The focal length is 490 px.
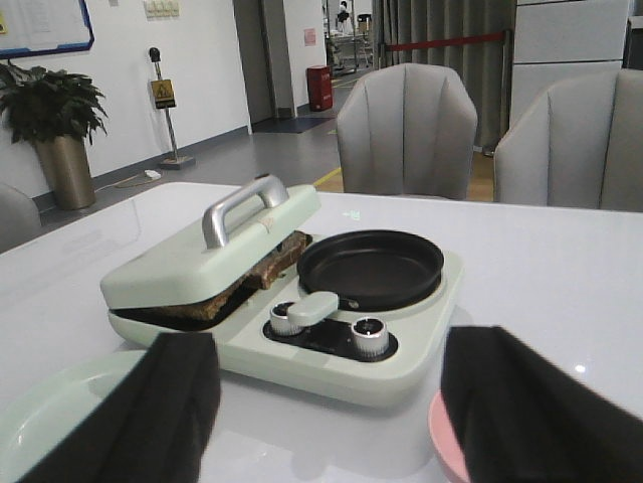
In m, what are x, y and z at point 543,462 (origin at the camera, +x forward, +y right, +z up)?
(0.072, 0.032, -0.033)

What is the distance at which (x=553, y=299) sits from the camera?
590 millimetres

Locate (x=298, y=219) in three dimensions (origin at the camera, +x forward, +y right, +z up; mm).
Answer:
(590, -24, 12)

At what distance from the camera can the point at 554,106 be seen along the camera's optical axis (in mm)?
1222

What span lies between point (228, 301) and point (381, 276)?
6.78 inches

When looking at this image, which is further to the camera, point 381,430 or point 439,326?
point 439,326

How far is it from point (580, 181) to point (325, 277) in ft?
3.059

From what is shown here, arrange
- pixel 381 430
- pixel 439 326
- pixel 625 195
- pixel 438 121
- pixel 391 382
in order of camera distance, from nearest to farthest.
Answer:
pixel 391 382, pixel 381 430, pixel 439 326, pixel 625 195, pixel 438 121

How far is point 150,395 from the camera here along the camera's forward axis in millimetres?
83

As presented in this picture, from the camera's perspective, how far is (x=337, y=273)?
577 millimetres

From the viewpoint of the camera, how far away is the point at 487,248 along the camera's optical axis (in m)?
0.734

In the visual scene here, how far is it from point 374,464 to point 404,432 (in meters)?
0.041

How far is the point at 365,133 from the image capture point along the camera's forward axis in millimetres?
1797

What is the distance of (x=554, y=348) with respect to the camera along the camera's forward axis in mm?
508

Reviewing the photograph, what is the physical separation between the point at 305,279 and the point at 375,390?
0.531ft

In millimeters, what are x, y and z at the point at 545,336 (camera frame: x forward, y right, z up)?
(527, 239, -113)

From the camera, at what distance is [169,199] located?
109.7cm

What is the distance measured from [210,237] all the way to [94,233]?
546 millimetres

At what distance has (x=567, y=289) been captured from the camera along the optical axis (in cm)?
60.9

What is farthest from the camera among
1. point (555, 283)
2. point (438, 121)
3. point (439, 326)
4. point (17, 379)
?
point (438, 121)

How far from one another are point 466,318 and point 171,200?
2.409 feet

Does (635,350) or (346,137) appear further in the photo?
(346,137)

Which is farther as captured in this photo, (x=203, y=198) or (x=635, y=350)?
(x=203, y=198)
